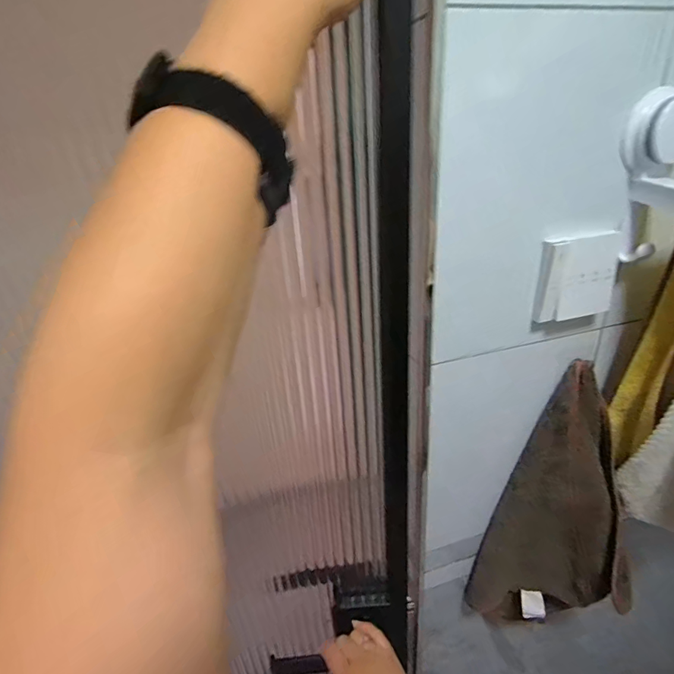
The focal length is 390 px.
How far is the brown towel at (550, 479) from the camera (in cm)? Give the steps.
Endpoints: (574, 360), (592, 604)
Actual size ≈ 32.3 cm
Size in the image = √((592 − 574)² + (604 − 360)²) = 245 px
Distance = focal length × actual size ÷ size in the image = 390 × 32.3 ÷ 245 = 51.4 cm
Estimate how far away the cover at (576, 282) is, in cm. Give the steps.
Endpoints: (577, 234), (577, 319)
Actual size ≈ 9.0 cm
Size in the image = 319 − 234 = 85 px
Distance = focal length × actual size ÷ size in the image = 390 × 9.0 ÷ 85 = 41.3 cm
